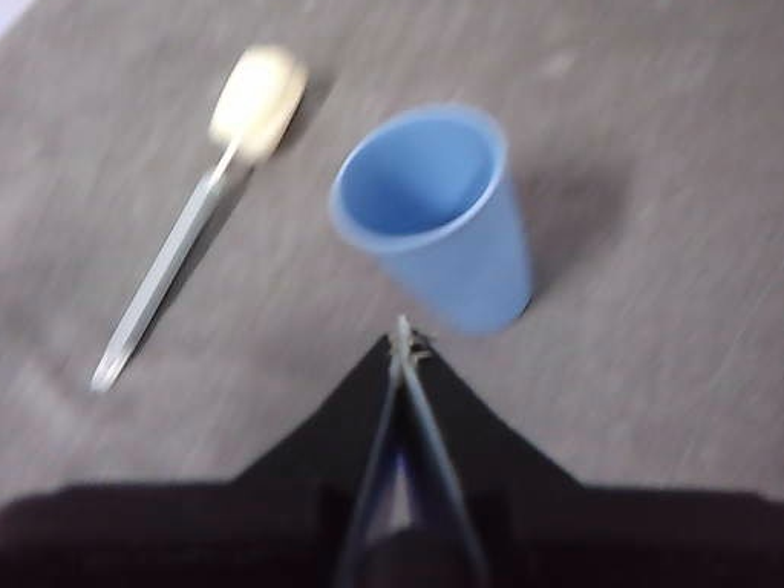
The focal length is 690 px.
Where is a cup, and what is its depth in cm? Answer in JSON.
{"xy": [423, 196], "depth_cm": 37.5}
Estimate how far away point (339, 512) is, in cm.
6.7
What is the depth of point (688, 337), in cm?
33.3
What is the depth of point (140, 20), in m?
0.77
